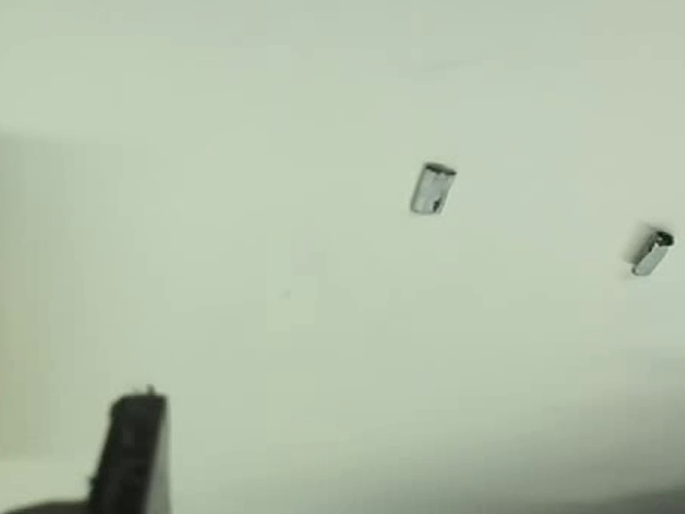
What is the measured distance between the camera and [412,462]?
655 mm

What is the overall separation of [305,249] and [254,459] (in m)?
0.140

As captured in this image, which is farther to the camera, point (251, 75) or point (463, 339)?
point (463, 339)

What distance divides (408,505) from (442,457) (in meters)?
0.040

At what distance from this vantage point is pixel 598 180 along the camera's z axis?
582 mm

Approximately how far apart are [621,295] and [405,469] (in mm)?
160

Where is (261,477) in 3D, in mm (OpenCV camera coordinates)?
(-48, 129, 638)

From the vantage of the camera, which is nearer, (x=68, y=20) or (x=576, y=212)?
(x=68, y=20)

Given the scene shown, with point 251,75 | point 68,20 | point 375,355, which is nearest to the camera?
point 68,20

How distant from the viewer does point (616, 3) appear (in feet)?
1.754

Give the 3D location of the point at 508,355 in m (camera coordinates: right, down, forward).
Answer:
(0.093, 0.056, 0.629)

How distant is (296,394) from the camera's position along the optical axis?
613 millimetres

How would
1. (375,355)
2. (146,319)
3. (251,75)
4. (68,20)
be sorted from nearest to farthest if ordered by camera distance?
(68,20) → (251,75) → (146,319) → (375,355)

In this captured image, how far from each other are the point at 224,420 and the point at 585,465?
23.0 centimetres

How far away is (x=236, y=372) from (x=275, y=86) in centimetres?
16.5

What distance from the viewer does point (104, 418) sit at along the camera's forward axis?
1.948 feet

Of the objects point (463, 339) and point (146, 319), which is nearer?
point (146, 319)

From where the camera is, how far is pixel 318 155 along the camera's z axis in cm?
54.1

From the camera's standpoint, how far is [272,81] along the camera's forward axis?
51.6 cm

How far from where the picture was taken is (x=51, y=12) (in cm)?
47.9

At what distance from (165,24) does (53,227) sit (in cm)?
11.5

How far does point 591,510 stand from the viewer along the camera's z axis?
707mm

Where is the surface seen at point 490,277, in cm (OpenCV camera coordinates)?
(7.8, 1.2, 59.9)
